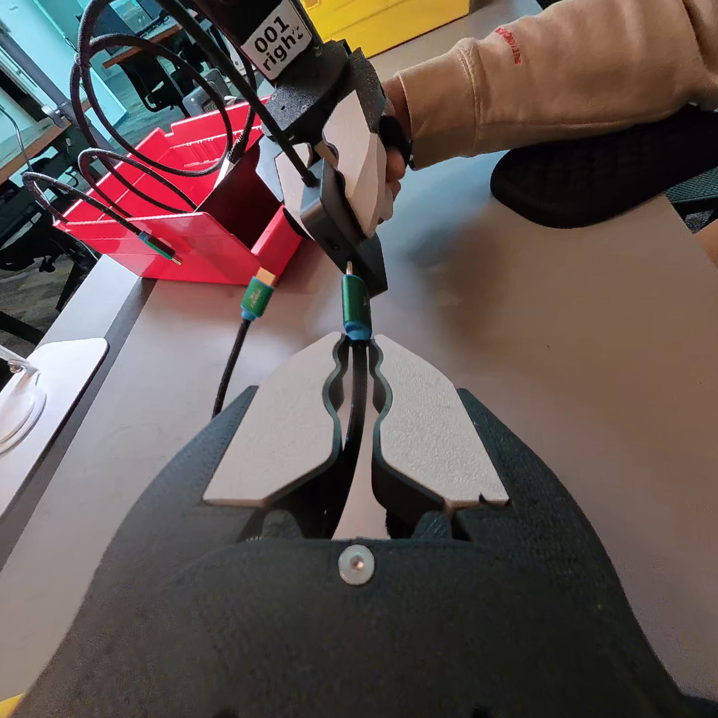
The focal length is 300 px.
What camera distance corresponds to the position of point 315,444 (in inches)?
2.99

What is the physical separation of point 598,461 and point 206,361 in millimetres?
329

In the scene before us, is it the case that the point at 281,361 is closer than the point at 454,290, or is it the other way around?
the point at 454,290

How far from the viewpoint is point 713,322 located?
0.604ft

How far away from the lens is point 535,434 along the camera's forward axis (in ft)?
0.606

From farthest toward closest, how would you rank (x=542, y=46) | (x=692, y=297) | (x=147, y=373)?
(x=147, y=373)
(x=542, y=46)
(x=692, y=297)

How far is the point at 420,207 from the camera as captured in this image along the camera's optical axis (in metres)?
0.328

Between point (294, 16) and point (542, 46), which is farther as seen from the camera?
point (542, 46)

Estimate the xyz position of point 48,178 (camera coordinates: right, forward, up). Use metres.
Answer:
(-0.280, 0.272, 0.162)

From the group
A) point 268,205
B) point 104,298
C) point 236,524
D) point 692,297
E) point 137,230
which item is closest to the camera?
point 236,524

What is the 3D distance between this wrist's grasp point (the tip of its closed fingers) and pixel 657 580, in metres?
0.178

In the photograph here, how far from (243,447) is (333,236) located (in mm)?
105

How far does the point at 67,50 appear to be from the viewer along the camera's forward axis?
4060mm

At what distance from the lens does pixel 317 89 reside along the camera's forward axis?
191 millimetres

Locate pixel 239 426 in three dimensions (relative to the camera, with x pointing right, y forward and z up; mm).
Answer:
(-32, 81, -18)

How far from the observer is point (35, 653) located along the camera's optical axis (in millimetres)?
214

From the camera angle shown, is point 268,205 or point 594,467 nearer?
point 594,467

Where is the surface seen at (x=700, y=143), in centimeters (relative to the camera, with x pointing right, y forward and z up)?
(26.7, 23.5, 16.8)

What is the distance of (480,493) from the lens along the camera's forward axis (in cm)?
6.5

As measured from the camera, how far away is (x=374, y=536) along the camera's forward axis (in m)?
0.185

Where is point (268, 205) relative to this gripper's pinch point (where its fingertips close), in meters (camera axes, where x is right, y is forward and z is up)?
(-0.117, 0.247, 0.191)

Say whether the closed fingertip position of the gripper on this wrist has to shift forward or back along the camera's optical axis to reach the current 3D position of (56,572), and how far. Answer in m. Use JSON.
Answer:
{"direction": "forward", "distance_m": 0.098}

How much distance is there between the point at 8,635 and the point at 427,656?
0.372m

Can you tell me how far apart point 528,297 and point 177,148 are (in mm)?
535

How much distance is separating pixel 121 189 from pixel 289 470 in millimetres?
541

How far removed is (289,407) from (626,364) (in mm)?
213

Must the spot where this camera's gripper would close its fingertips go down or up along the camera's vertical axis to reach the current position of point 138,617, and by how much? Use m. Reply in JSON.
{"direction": "down", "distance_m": 0.047}
